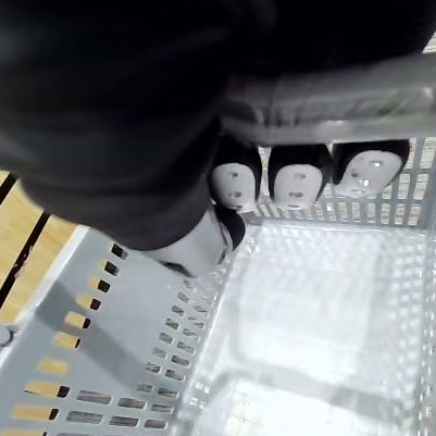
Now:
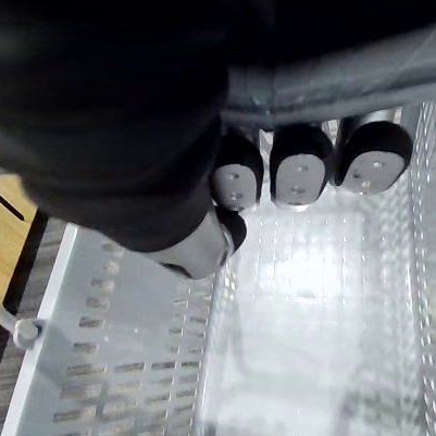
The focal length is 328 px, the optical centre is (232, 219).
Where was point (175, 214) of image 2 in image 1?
on the gripper
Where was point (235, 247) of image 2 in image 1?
on the gripper
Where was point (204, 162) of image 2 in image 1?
on the gripper
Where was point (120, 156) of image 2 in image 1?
on the gripper
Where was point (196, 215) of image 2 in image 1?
on the gripper
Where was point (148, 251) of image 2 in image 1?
on the gripper
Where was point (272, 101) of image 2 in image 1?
on the gripper
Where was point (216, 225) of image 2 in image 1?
on the gripper
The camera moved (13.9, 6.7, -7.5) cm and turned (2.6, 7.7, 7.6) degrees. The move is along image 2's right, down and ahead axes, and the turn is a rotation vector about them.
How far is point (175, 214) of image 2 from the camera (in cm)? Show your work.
Match in image 1: it moves with the camera, so can't triangulate
Estimated depth ≈ 7.3 cm
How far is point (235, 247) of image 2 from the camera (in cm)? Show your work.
Match in image 1: it moves with the camera, so can't triangulate
Estimated depth ≈ 11.6 cm
